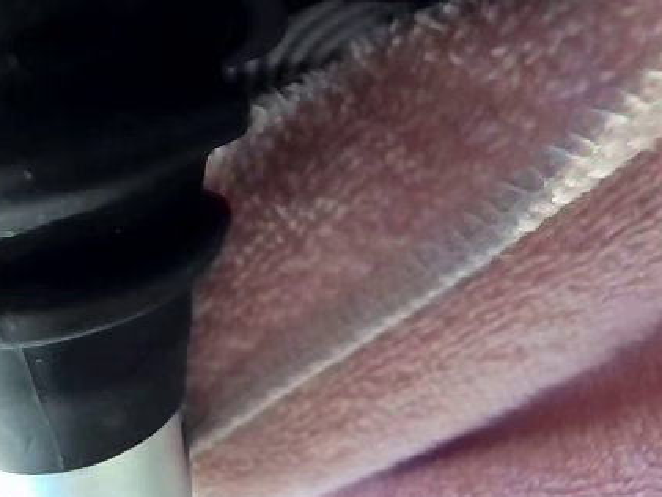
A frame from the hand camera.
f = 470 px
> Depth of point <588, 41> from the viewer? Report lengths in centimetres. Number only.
7.4
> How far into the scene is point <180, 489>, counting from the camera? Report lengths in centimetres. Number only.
7.1
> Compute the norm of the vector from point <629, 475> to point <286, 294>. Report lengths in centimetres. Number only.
7.8
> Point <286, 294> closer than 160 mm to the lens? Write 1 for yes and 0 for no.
1
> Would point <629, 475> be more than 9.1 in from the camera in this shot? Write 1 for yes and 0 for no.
0
